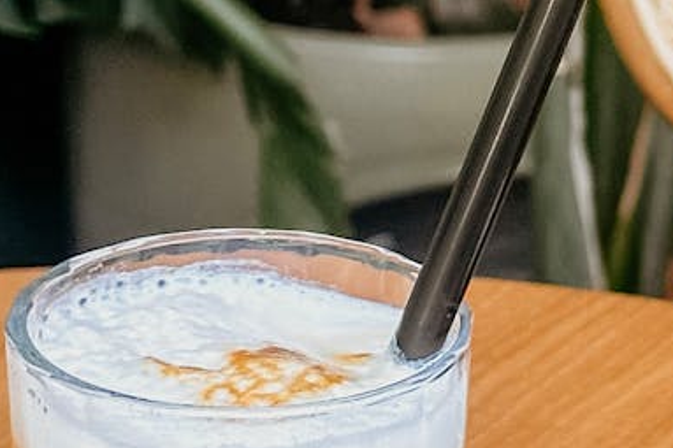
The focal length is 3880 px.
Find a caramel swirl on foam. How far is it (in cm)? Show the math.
Pixel: (262, 376)
Endpoints: (150, 366), (371, 357)
Size in the image = √((371 - 150)² + (366 - 357)²) = 221 px
Physical size ≈ 3.4 cm
Distance from the camera = focal length · physical size / size in the image = 3880 · 3.4 / 221 = 59.7 cm
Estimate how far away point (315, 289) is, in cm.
63.8
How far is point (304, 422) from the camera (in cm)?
57.2
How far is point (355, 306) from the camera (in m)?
0.63
